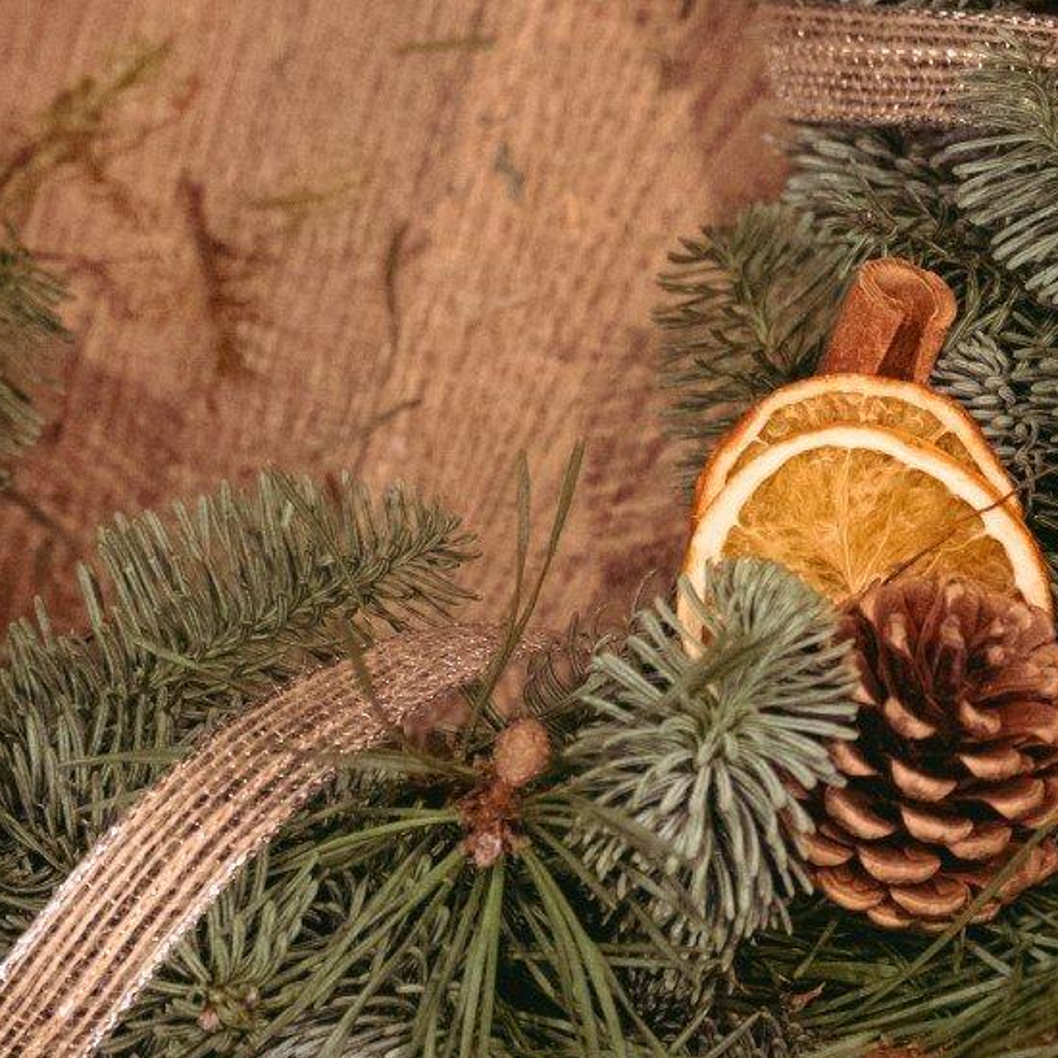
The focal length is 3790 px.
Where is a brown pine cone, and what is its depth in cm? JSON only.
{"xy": [949, 756], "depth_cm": 57.7}
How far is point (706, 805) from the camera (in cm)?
57.2
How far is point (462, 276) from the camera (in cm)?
70.6
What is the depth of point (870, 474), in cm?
59.4
